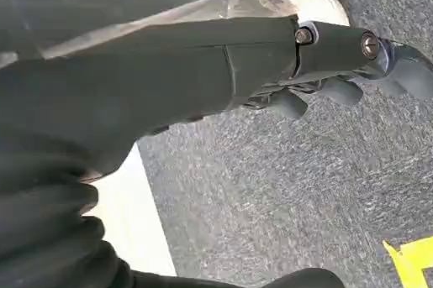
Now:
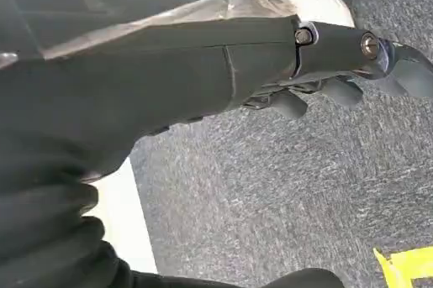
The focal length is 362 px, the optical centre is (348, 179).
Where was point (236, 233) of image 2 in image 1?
[250, 235]
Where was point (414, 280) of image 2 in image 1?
[424, 270]
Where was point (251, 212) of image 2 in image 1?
[263, 214]
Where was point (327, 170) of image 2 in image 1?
[333, 166]
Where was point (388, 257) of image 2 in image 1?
[397, 248]
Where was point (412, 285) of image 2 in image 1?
[423, 275]
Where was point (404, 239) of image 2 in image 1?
[412, 229]
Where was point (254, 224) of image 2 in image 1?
[266, 226]
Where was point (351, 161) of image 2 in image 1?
[355, 156]
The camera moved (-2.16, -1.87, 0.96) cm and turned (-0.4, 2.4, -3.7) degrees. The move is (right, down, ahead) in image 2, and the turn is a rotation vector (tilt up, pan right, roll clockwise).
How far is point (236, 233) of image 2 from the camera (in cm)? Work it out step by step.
Same point in image 1: (250, 235)
Lens distortion: small
Corrected for the turn = (250, 235) rotated by (0.4, -2.4, 3.7) degrees = (230, 226)
Parallax in y = 226 - 233 = -7 px, too small to triangulate
Estimated depth ≈ 111.8 cm
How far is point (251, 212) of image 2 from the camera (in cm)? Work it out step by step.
Same point in image 1: (263, 214)
Lens distortion: small
Corrected for the turn = (263, 214) rotated by (0.4, -2.4, 3.7) degrees = (245, 206)
Parallax in x = 245 - 251 = -6 px, too small to triangulate
Estimated depth ≈ 105.8 cm
